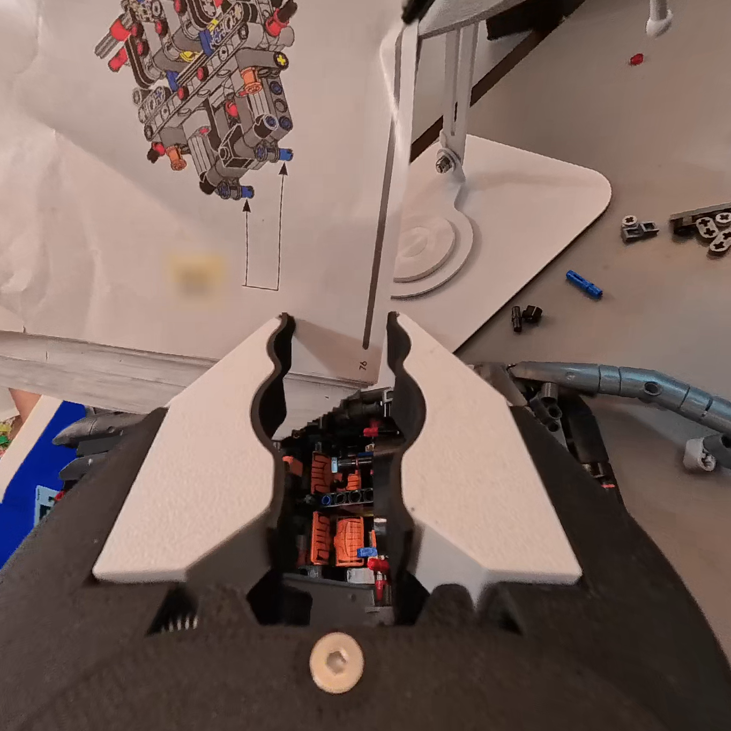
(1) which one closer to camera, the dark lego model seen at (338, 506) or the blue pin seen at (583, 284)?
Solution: the dark lego model
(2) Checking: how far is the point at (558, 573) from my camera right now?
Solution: about 2.5 in
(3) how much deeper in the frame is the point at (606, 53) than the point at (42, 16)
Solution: about 9.0 in
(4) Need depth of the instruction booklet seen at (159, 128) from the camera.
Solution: about 5.3 in
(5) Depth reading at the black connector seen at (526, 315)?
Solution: about 10.3 in
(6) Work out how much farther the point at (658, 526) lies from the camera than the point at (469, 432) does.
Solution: about 4.2 in
